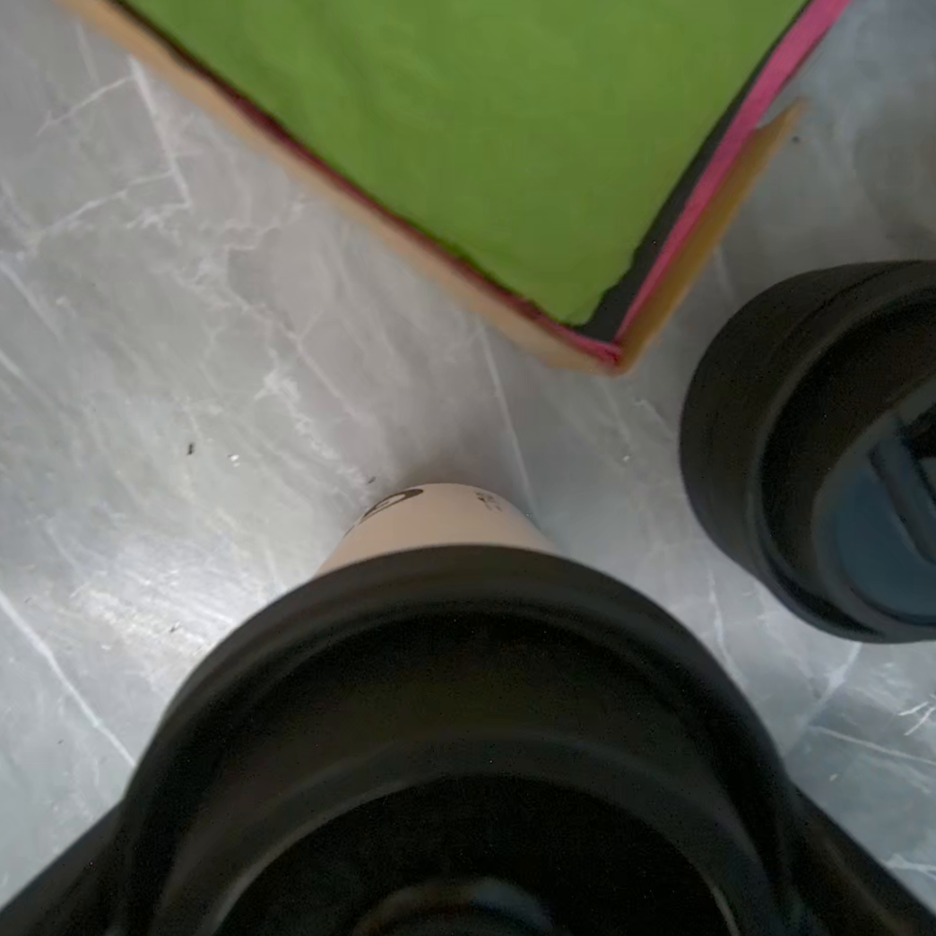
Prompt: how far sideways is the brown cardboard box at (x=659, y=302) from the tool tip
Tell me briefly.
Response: 3.8 cm right, approximately.

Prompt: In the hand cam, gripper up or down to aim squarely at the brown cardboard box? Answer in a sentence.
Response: Go up.

